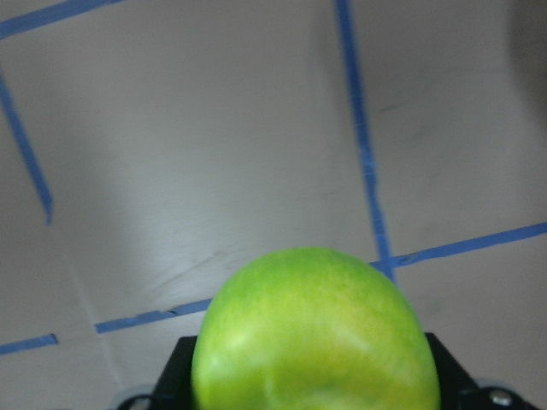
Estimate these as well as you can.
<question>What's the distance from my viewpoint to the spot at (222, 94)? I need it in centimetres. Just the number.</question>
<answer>27.2</answer>
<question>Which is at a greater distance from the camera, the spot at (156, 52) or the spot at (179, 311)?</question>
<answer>spot at (179, 311)</answer>
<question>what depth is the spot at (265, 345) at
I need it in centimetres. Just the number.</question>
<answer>10.9</answer>
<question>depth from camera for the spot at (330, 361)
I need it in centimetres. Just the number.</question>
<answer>10.5</answer>
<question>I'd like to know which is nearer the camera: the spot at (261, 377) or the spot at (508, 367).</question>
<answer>spot at (261, 377)</answer>
